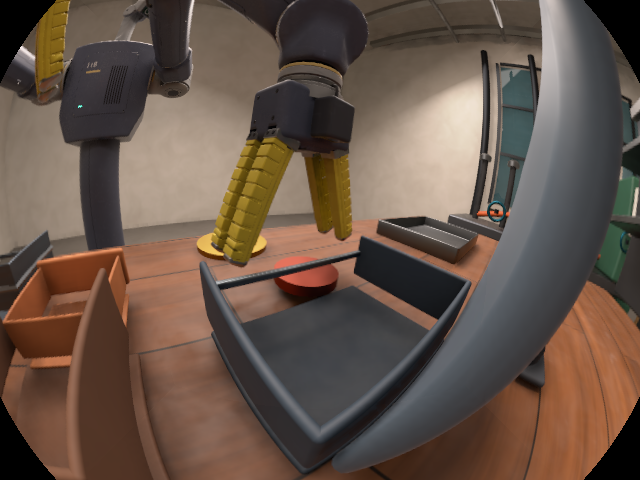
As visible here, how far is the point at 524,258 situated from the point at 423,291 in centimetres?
17.8

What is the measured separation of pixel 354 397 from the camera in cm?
10.4

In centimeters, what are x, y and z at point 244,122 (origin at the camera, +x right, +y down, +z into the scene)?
(-129.9, -202.1, 316.0)

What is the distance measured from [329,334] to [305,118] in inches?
6.84

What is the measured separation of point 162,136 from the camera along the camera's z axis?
2375 millimetres

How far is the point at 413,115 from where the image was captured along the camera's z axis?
3062 mm

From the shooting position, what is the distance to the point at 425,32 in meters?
2.01

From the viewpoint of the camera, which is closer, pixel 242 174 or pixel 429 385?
pixel 429 385

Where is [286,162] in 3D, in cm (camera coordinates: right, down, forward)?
(-2.7, -6.2, 16.3)

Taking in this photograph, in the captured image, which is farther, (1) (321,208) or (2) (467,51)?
(2) (467,51)

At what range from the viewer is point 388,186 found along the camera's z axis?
372.1 cm

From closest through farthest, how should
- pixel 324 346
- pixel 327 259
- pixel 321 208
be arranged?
pixel 324 346 → pixel 327 259 → pixel 321 208

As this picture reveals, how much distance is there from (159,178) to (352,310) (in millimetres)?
3606

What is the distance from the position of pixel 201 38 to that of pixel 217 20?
49.3 centimetres

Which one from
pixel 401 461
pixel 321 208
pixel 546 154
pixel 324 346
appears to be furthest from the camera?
pixel 321 208

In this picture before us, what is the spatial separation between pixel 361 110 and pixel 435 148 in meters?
1.85

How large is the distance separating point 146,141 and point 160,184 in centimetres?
73.3

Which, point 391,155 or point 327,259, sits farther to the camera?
point 391,155

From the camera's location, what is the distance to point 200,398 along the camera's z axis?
90 millimetres

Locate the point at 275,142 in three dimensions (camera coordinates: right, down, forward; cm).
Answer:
(-3.3, -7.3, 14.7)

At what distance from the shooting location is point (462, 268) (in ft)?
1.13

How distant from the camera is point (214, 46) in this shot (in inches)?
87.07

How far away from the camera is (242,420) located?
0.09m
